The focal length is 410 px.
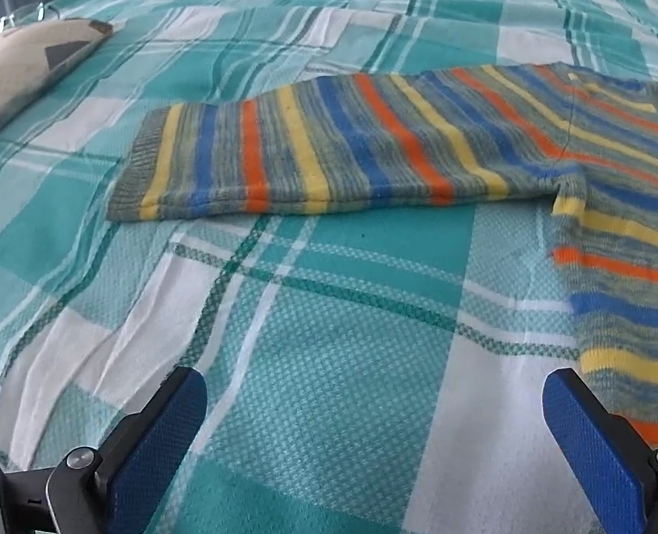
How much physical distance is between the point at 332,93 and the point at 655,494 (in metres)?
0.253

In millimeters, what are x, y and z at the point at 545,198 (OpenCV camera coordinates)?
(112, -36, 187)

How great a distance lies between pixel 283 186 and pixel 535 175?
0.417 ft

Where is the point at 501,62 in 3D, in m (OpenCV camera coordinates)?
(0.137, -0.166, 0.276)

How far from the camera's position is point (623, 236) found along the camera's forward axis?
162mm

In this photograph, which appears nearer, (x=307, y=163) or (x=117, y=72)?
(x=307, y=163)

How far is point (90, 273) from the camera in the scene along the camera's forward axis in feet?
0.569

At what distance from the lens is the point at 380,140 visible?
207mm

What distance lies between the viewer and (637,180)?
18.1 centimetres

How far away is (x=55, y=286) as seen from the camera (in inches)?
6.65

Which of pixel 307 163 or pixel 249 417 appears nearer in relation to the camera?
pixel 249 417

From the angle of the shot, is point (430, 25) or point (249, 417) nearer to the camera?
point (249, 417)

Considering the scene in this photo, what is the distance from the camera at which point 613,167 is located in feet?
0.620

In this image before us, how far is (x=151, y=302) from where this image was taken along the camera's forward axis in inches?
6.45

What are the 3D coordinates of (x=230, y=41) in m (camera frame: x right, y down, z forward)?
(-0.093, -0.199, 0.315)

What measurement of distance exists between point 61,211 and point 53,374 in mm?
107

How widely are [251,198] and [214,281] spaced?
0.142 ft

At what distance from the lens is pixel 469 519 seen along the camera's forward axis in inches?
4.22

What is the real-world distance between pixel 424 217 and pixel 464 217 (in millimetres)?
20

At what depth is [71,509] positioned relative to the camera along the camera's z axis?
5.1 cm

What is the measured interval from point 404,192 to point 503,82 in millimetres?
149

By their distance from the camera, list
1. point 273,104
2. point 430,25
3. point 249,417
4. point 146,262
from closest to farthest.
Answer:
point 249,417
point 146,262
point 273,104
point 430,25

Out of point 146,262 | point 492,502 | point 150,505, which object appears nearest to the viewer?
point 150,505
